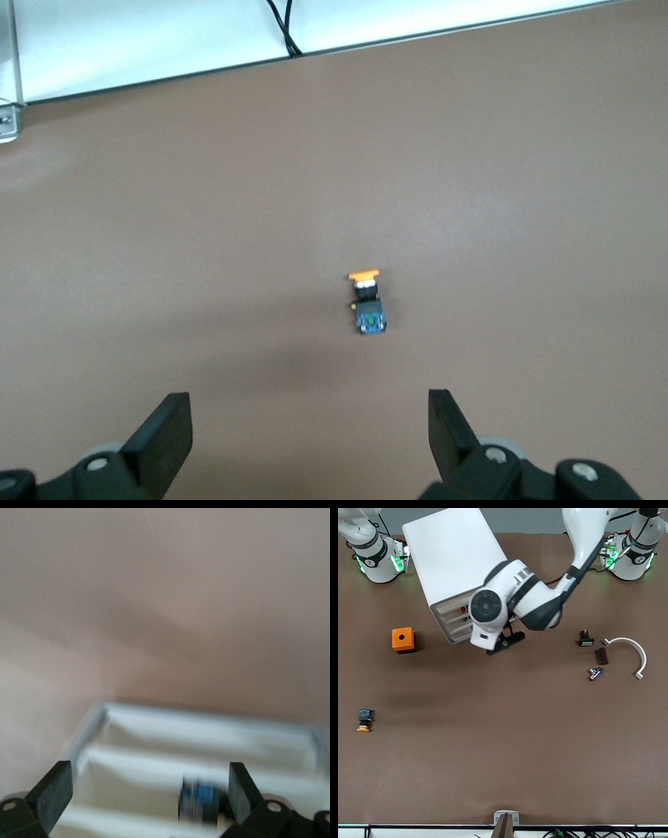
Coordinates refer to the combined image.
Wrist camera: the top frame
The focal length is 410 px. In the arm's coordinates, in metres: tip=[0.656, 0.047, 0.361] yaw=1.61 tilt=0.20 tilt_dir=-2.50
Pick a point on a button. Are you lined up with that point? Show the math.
Button: pixel (366, 301)
Going straight down, the gripper lands at: (357, 312)
Gap right in the image ≈ 0.011 m
Gap up in the image ≈ 0.013 m
Image right, in the arm's axes = (cos(yaw), sin(yaw)) = (cos(1.61), sin(1.61)) = (-0.039, 0.999)
Image up, in the arm's axes = (-sin(yaw), cos(yaw)) = (-0.999, -0.039)
Move = gap right × image right + gap up × image up = 0.011 × (-0.039, 0.999) + 0.013 × (-0.999, -0.039) = (-0.013, 0.010) m
Goal = tip + move = (0.656, 0.047) + (-0.013, 0.010) = (0.643, 0.057) m
Distance to move = √((-0.013)² + 0.010²) = 0.016 m
Lined up (within 0.02 m)? 0.016 < 0.02, so yes
